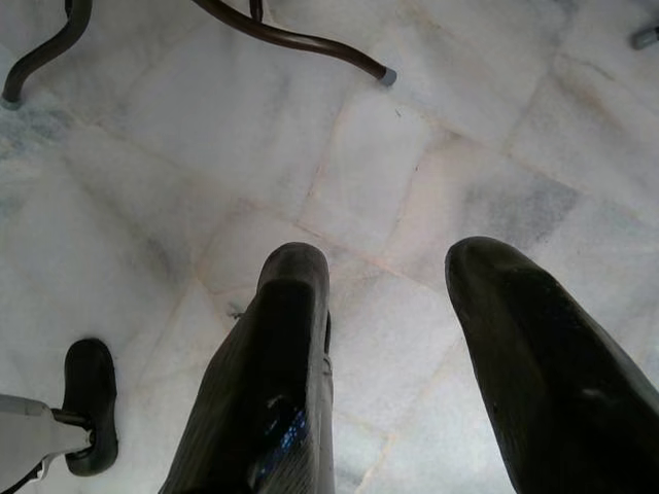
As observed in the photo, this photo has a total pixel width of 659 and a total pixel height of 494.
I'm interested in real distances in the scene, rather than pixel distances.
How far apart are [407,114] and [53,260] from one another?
2.011 feet

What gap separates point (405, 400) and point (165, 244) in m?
0.444

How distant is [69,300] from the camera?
647 mm

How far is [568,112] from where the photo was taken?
680 mm

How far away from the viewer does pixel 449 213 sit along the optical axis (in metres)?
0.657

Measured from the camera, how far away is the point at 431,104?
2.221ft

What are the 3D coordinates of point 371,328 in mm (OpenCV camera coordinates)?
(63, 131, 639)

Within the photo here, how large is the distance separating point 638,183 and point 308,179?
21.03 inches

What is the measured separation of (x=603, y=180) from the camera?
0.668 metres

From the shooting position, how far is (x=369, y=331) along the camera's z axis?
639mm

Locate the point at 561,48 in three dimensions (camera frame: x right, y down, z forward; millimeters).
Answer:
(388, -328, 692)

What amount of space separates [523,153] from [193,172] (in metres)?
0.535

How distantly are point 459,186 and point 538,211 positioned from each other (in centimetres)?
13.1

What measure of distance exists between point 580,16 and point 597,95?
0.461 ft

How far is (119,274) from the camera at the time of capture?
0.650 m

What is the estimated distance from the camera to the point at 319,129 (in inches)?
26.42

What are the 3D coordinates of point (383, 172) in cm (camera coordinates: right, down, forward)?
(8.5, -11.4, 66.4)

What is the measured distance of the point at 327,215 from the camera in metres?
0.657
